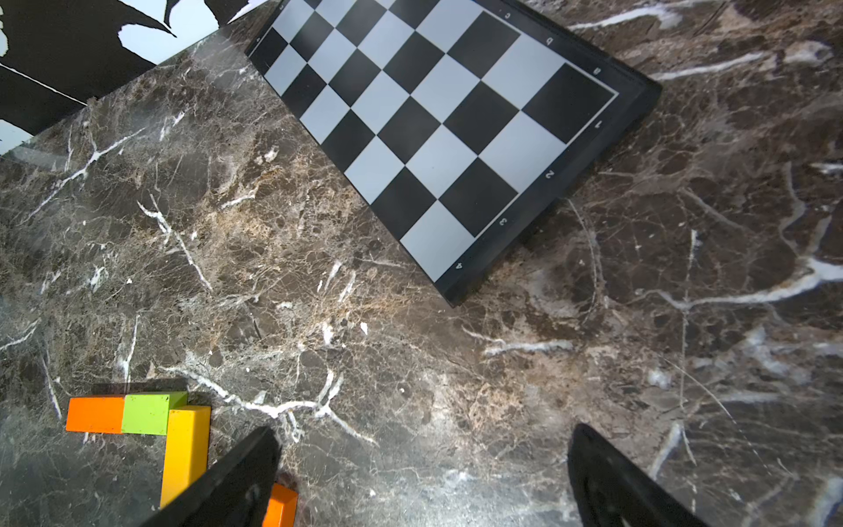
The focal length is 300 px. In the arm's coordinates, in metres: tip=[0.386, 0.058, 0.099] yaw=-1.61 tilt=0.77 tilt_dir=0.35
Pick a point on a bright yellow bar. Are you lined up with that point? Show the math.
Bright yellow bar: at (189, 423)
Going straight down, the gripper lands at: (471, 396)
Error right in the image ≈ -0.220 m
Error up in the image ≈ -0.031 m
Image right, in the arm's axes = (cos(yaw), sin(yaw)) = (cos(-1.61), sin(-1.61)) = (-0.039, -0.999)
Image up, in the arm's axes = (-sin(yaw), cos(yaw)) = (0.999, -0.039)
Move = error right · image right + error up · image up = -0.220 · (-0.039, -0.999) + (-0.031) · (0.999, -0.039) = (-0.022, 0.221) m
New position = tip + move = (0.386, 0.058) + (-0.022, 0.221) = (0.364, 0.279) m
Distance to move = √((-0.022)² + 0.221²) = 0.222 m
Lined up (within 0.02 m)? 0.222 ≥ 0.02, so no
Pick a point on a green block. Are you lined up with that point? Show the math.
Green block: at (147, 409)
Going straight down, the gripper lands at: (471, 396)
Error right in the image ≈ -0.273 m
Error up in the image ≈ -0.024 m
Image right, in the arm's axes = (cos(yaw), sin(yaw)) = (cos(-1.61), sin(-1.61)) = (-0.039, -0.999)
Image up, in the arm's axes = (-sin(yaw), cos(yaw)) = (0.999, -0.039)
Move = error right · image right + error up · image up = -0.273 · (-0.039, -0.999) + (-0.024) · (0.999, -0.039) = (-0.013, 0.274) m
New position = tip + move = (0.386, 0.058) + (-0.013, 0.274) = (0.373, 0.332) m
Distance to move = √((-0.013)² + 0.274²) = 0.274 m
Lined up (within 0.02 m)? 0.274 ≥ 0.02, so no
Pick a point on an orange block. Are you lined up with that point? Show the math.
Orange block: at (95, 414)
Going straight down, the gripper lands at: (471, 396)
Error right in the image ≈ -0.349 m
Error up in the image ≈ -0.034 m
Image right, in the arm's axes = (cos(yaw), sin(yaw)) = (cos(-1.61), sin(-1.61)) = (-0.039, -0.999)
Image up, in the arm's axes = (-sin(yaw), cos(yaw)) = (0.999, -0.039)
Move = error right · image right + error up · image up = -0.349 · (-0.039, -0.999) + (-0.034) · (0.999, -0.039) = (-0.020, 0.350) m
New position = tip + move = (0.386, 0.058) + (-0.020, 0.350) = (0.366, 0.408) m
Distance to move = √((-0.020)² + 0.350²) = 0.351 m
Lined up (within 0.02 m)? 0.351 ≥ 0.02, so no
